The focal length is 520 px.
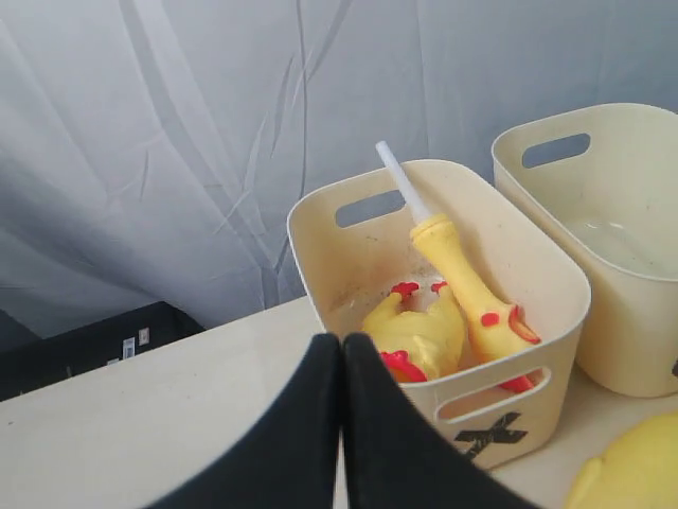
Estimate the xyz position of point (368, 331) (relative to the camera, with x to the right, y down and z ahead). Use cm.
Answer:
(2.5, 8.4, 43.8)

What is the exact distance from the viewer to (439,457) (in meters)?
0.071

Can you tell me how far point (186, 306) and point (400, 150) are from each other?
0.420 metres

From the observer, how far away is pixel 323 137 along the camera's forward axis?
0.663m

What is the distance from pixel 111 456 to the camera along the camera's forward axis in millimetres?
478

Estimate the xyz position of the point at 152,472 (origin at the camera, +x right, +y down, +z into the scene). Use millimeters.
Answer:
(-162, 210, 458)

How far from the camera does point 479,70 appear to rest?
25.96 inches

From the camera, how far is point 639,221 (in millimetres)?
570

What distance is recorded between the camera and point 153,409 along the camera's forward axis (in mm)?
512

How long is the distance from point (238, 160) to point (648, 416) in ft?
1.646

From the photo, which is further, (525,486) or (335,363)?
(525,486)

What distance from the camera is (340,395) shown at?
9.4 centimetres

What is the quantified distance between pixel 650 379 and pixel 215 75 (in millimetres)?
511

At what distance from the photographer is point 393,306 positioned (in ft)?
1.611

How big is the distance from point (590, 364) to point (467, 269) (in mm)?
127

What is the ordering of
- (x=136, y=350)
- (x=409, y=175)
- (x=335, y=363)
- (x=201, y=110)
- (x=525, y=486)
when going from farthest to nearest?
(x=136, y=350) > (x=201, y=110) > (x=409, y=175) > (x=525, y=486) > (x=335, y=363)

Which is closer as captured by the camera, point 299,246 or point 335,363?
point 335,363

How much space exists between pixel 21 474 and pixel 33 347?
1.633ft

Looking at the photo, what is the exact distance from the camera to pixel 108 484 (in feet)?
1.494

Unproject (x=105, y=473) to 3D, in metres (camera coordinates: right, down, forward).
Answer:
(-0.205, 0.214, 0.465)

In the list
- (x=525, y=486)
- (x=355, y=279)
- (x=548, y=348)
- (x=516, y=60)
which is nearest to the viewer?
(x=548, y=348)

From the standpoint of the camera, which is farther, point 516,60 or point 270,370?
point 516,60

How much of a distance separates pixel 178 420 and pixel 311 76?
0.397m
